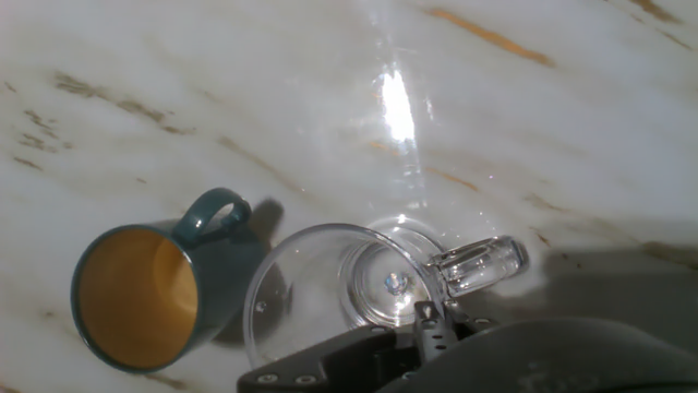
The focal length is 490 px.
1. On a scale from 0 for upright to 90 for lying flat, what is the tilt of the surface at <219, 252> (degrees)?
2 degrees
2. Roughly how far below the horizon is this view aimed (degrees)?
77 degrees
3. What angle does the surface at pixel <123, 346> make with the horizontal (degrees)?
90 degrees
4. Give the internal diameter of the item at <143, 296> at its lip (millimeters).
80 mm
